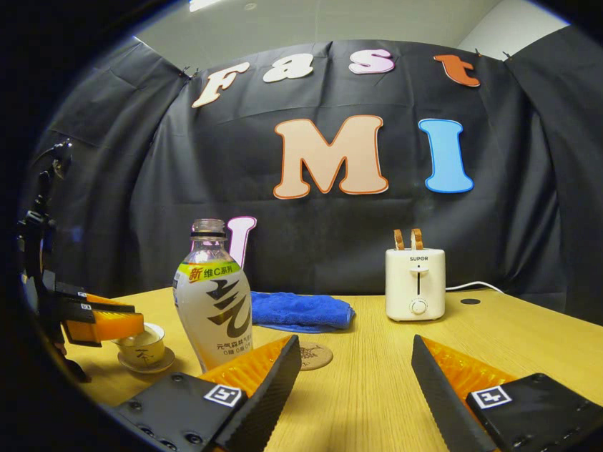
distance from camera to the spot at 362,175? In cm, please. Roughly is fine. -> 67 cm
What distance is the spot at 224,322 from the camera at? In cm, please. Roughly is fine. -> 15 cm
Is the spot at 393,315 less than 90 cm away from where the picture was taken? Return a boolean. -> true
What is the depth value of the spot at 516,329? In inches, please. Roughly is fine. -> 9 in
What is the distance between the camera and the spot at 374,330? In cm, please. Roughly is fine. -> 36 cm
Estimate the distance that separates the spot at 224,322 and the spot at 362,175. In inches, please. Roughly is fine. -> 25 in
